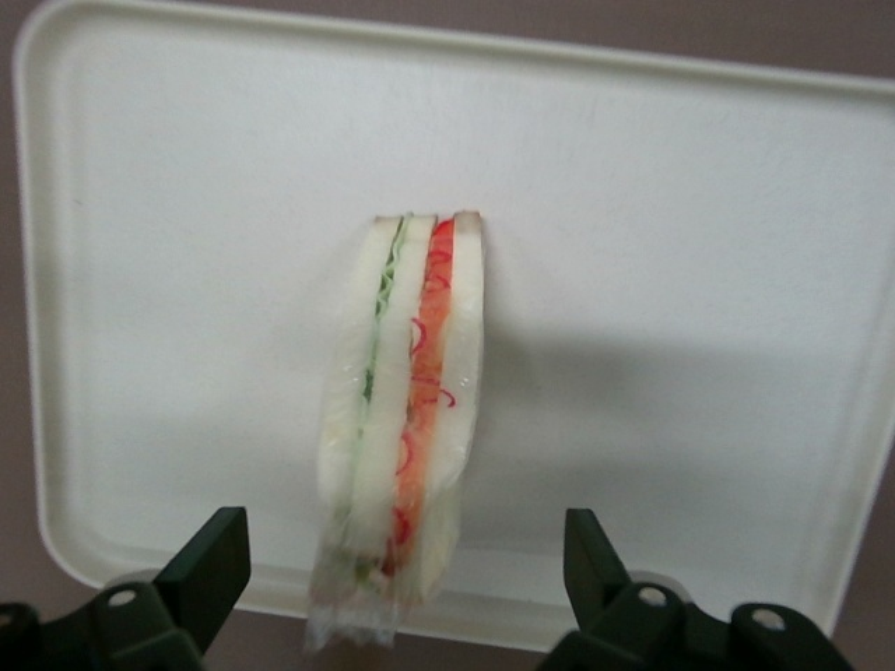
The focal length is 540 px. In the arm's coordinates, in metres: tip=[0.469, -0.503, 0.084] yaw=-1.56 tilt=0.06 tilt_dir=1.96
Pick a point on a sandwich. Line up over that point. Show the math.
Sandwich: at (407, 421)
Spot straight below the gripper: (413, 505)
Gap right in the image ≈ -0.003 m
Gap up in the image ≈ 0.023 m
Image right, in the arm's axes = (cos(yaw), sin(yaw)) = (cos(-1.56), sin(-1.56)) = (0.011, -1.000)
Image up, in the arm's axes = (-sin(yaw), cos(yaw)) = (1.000, 0.011)
Move = gap right · image right + gap up · image up = -0.003 · (0.011, -1.000) + 0.023 · (1.000, 0.011) = (0.023, 0.003) m
New position = tip + move = (0.469, -0.503) + (0.023, 0.003) = (0.492, -0.500) m
Length of the move = √(0.023² + 0.003²) = 0.023 m
Already lined up (within 0.02 m)? 0.023 ≥ 0.02, so no
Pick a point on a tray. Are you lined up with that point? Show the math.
Tray: at (671, 280)
Spot straight below the gripper: (413, 505)
Gap right in the image ≈ 0.103 m
Gap up in the image ≈ 0.063 m
Image right, in the arm's axes = (cos(yaw), sin(yaw)) = (cos(-1.56), sin(-1.56)) = (0.011, -1.000)
Image up, in the arm's axes = (-sin(yaw), cos(yaw)) = (1.000, 0.011)
Move = gap right · image right + gap up · image up = 0.103 · (0.011, -1.000) + 0.063 · (1.000, 0.011) = (0.064, -0.102) m
New position = tip + move = (0.469, -0.503) + (0.064, -0.102) = (0.533, -0.605) m
Length of the move = √(0.064² + (-0.102)²) = 0.120 m
Lined up (within 0.02 m)? 0.120 ≥ 0.02, so no
